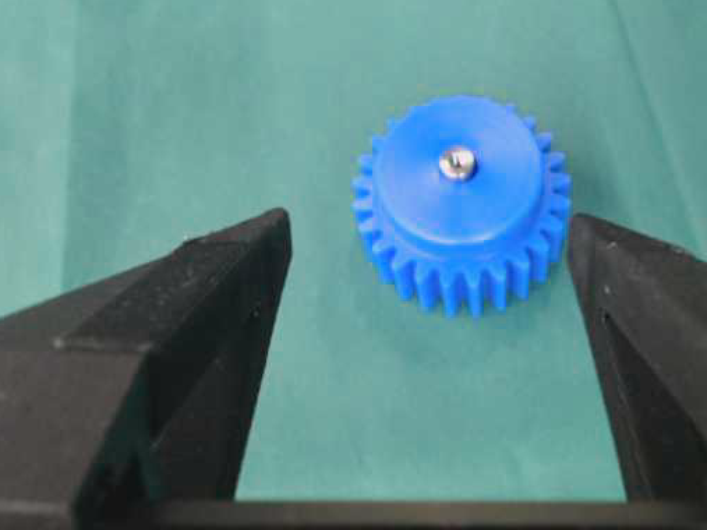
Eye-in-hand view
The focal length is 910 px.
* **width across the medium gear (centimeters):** 7.8
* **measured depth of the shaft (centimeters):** 31.3
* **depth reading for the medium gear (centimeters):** 30.9
